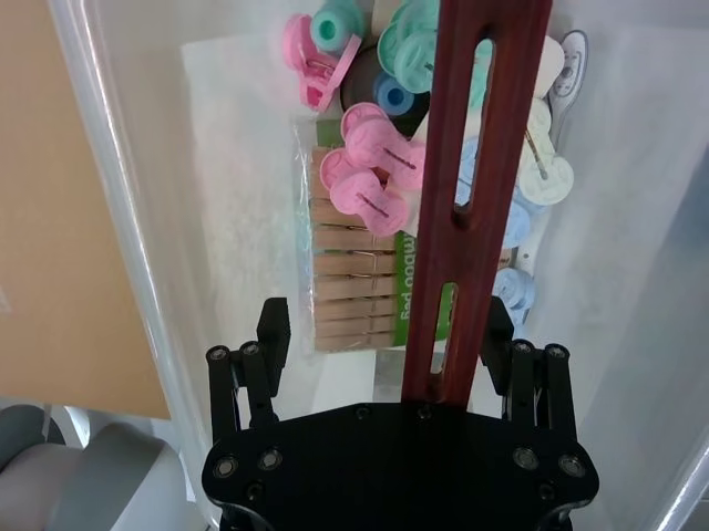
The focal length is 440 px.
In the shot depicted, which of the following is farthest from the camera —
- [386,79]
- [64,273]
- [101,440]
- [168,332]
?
[101,440]

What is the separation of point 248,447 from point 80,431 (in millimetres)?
674

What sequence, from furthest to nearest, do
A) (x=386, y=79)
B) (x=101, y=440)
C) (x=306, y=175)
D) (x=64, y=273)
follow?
(x=101, y=440) > (x=64, y=273) > (x=306, y=175) > (x=386, y=79)

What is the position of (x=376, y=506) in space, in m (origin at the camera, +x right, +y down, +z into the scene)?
(0.005, 0.055, 0.099)

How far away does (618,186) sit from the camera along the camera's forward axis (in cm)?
23.3

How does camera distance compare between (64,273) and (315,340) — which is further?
(64,273)

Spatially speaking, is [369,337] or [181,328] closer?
[181,328]

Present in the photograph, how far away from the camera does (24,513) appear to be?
0.473 metres

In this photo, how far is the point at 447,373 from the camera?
126 millimetres

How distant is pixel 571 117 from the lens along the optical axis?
0.224 metres

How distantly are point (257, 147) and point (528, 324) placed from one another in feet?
0.711

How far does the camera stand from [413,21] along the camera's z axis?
0.190 meters

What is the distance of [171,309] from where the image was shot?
14.0cm

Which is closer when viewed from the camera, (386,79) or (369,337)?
(386,79)

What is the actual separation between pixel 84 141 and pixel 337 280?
22.7cm

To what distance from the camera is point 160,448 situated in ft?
1.776

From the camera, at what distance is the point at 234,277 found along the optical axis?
289 mm

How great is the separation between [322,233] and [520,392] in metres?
0.142

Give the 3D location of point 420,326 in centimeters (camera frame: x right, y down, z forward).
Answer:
(1.8, 1.6, 11.7)

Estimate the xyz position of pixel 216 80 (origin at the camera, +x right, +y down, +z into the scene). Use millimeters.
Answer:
(-71, -98, 227)

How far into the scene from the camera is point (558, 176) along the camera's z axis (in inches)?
8.14

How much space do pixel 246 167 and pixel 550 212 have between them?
0.178 m
